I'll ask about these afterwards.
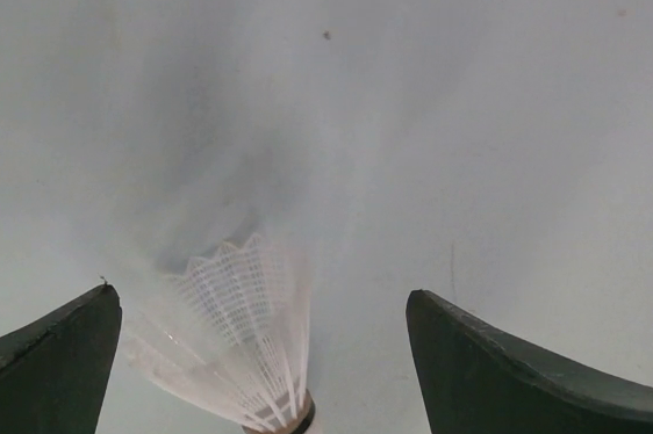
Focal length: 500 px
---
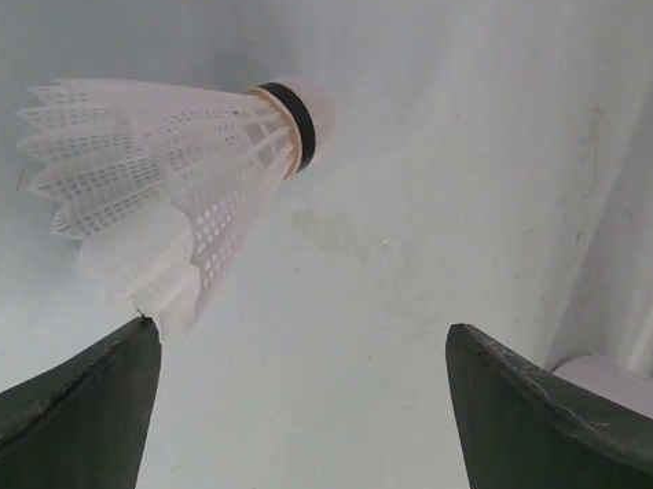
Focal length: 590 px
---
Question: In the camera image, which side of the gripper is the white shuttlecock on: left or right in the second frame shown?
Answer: left

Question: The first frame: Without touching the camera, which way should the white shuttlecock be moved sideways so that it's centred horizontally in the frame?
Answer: right

